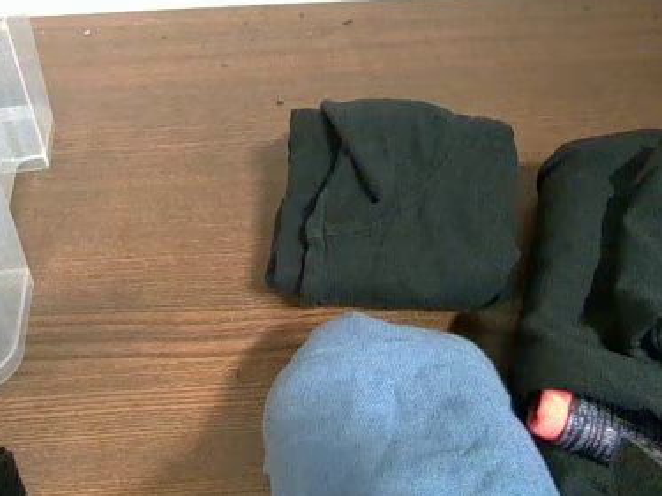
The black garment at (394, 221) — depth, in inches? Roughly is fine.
Its depth is about 11in.
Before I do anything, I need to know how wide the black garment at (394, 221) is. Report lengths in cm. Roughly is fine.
Close to 11cm.
